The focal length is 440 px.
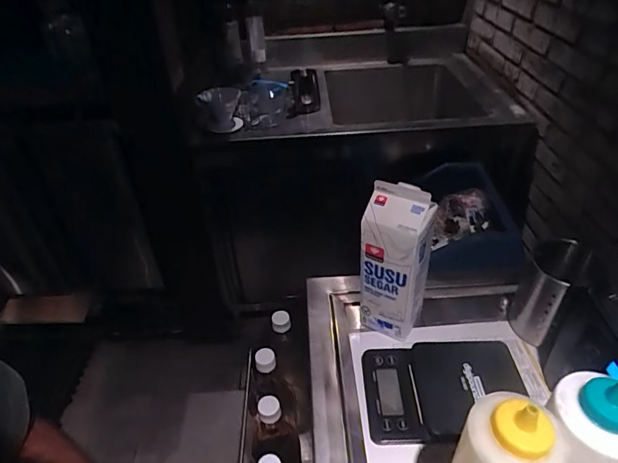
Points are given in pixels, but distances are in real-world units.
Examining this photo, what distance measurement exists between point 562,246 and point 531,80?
917 mm

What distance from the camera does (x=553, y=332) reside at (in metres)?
0.569

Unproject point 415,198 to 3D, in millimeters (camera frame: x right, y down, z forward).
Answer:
(127, -40, 523)

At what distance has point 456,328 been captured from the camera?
643 mm

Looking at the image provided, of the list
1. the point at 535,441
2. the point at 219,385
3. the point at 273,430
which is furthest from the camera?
the point at 219,385

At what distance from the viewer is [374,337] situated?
25.22 inches

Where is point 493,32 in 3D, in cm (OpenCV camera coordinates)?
(65.7, -70.8, 155.2)

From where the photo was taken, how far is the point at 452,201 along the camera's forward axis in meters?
1.195

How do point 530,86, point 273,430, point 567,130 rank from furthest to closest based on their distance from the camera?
point 530,86
point 567,130
point 273,430

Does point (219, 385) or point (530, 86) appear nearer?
point (530, 86)

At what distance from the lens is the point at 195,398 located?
61.11 inches

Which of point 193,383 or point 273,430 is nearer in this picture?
point 273,430

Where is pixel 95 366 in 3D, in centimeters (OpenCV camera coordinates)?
(-81.5, 51.5, 166.8)

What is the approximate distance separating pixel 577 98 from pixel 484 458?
1.069 metres

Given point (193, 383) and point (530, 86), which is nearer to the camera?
point (530, 86)

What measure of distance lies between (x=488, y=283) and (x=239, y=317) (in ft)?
4.013

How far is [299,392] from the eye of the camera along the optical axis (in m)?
0.929

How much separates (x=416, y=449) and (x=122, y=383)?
1378 millimetres

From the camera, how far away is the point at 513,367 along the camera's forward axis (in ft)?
1.831

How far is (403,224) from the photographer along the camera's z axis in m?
0.517

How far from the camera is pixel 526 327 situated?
2.014 ft

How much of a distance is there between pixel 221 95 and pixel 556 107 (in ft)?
3.197

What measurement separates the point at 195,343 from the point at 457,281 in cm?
139.9
